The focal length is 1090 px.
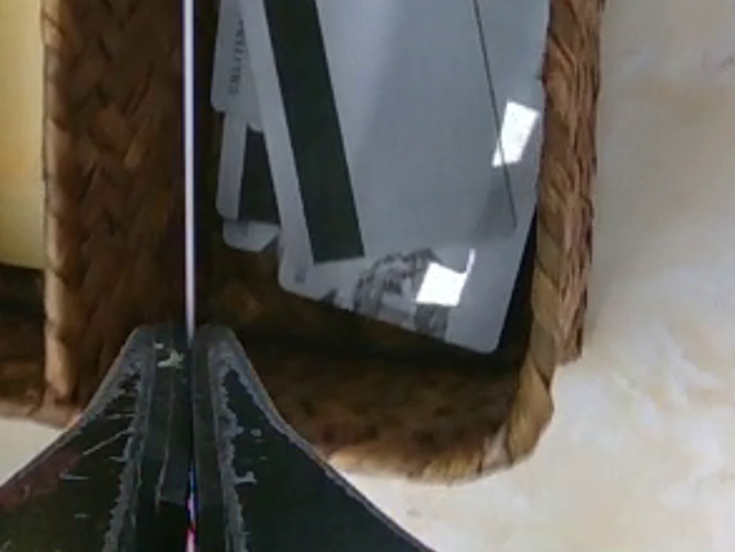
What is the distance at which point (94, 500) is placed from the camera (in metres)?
0.08

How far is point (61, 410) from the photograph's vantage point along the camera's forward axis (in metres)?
0.21

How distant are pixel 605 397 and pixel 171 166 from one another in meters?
0.11

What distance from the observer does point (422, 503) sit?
28.1cm

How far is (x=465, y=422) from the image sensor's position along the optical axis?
212mm

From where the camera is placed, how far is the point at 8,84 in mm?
274

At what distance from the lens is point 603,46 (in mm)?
249

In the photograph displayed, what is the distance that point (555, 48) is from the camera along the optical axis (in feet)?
0.58

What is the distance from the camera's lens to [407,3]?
0.800ft

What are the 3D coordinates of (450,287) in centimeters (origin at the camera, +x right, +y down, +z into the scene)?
(1.8, 0.2, 25.5)

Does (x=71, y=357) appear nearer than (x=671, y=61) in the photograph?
Yes

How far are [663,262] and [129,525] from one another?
0.638 feet

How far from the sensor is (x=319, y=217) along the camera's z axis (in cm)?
25.9

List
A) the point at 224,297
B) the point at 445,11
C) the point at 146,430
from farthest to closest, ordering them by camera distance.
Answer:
the point at 224,297 → the point at 445,11 → the point at 146,430

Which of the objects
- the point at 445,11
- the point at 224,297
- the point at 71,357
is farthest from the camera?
the point at 224,297

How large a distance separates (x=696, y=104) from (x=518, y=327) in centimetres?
6.4

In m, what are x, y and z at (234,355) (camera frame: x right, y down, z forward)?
(-0.016, 0.009, 0.125)

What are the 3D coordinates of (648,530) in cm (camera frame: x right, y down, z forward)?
(6.4, 5.8, 26.7)

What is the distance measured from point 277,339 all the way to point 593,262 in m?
0.08

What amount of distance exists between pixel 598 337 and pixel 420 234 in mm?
48

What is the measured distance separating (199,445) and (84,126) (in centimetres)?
12.8

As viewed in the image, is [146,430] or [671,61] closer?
[146,430]

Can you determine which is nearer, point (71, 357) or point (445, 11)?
point (71, 357)
